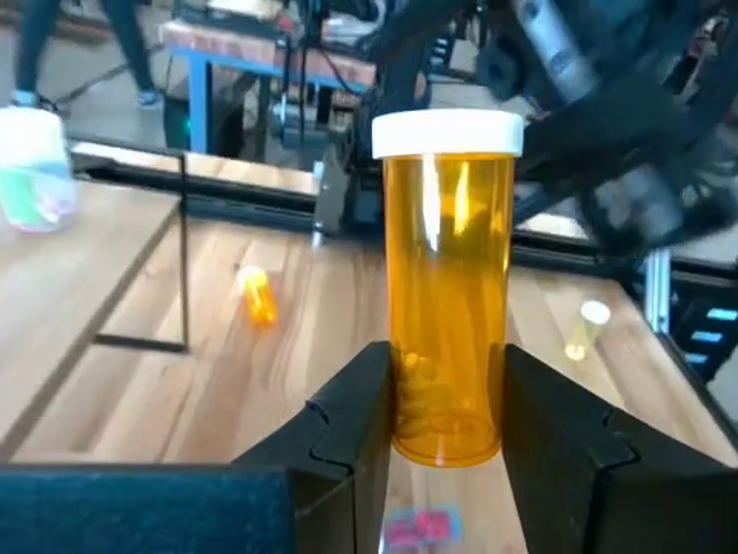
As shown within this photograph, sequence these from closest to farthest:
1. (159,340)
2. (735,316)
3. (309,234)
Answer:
(159,340), (309,234), (735,316)

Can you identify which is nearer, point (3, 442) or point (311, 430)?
point (311, 430)

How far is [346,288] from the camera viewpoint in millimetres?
557

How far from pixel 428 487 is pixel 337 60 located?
144.9cm

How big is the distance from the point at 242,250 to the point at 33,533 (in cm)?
56.5

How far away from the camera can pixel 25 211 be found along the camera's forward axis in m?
0.29

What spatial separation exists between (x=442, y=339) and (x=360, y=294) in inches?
18.19

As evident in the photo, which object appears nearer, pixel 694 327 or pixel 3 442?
pixel 3 442

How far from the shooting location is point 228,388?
416 mm

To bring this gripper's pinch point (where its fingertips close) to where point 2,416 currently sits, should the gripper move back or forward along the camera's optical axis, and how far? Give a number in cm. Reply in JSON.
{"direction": "forward", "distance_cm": 9.3}

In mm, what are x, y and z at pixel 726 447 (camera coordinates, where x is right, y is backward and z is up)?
(341, -447, -163)

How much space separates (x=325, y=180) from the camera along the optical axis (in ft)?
2.36

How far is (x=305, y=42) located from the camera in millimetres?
1532

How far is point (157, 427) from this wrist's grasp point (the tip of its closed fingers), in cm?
33.2

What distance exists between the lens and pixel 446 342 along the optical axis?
0.09m

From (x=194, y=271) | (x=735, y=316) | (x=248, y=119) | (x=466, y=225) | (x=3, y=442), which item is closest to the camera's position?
(x=466, y=225)

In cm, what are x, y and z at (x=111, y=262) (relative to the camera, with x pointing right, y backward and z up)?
(-14.4, -28.9, 0.8)

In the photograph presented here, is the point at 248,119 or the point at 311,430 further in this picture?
the point at 248,119

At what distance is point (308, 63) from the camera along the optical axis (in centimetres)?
155.8

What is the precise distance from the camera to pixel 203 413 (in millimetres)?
392

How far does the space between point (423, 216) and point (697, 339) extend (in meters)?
0.79

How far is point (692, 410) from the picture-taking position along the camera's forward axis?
48.2 cm

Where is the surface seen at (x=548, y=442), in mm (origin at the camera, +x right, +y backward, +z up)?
(27, -73, -25)

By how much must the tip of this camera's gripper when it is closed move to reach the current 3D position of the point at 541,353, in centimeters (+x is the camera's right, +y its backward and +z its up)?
(16.6, -41.0, -6.1)

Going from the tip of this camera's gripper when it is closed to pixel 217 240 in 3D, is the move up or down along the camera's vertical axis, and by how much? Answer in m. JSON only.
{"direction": "up", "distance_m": 0.062}

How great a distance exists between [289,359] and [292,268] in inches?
5.73

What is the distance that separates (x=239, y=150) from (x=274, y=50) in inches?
33.94
